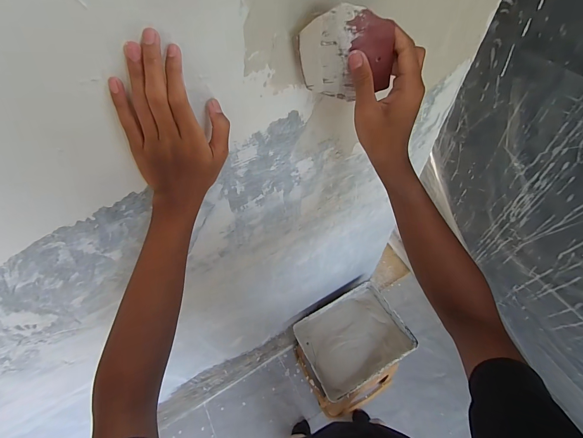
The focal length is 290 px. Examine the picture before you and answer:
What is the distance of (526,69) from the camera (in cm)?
53.6

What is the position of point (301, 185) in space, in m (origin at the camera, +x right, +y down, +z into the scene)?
(0.018, -0.059, 0.512)

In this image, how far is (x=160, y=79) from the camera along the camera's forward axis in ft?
0.832

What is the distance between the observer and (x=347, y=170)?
0.550m

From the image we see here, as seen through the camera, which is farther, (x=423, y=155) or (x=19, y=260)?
(x=423, y=155)

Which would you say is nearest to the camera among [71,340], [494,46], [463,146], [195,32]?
[195,32]

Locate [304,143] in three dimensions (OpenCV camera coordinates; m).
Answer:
(0.019, -0.115, 0.441)

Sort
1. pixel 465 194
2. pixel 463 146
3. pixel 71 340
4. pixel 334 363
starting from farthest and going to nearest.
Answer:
pixel 334 363 > pixel 465 194 > pixel 463 146 > pixel 71 340

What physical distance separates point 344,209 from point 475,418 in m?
0.424

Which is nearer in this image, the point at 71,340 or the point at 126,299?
the point at 126,299

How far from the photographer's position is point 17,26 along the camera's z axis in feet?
0.674

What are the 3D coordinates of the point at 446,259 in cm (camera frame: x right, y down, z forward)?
(19.6, 5.1, 36.7)

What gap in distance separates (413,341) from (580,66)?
2.741ft

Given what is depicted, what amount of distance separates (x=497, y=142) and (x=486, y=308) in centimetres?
48.9

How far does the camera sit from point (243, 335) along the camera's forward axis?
957 millimetres

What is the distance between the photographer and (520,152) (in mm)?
630

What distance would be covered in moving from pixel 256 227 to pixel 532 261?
0.764m

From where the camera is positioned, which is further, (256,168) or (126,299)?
(256,168)

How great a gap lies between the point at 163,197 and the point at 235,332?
0.670 metres

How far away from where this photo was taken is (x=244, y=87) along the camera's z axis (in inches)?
12.95

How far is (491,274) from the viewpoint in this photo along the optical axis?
972 millimetres

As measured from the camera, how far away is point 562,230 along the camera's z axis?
2.129 ft

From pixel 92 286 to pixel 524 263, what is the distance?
3.348 feet
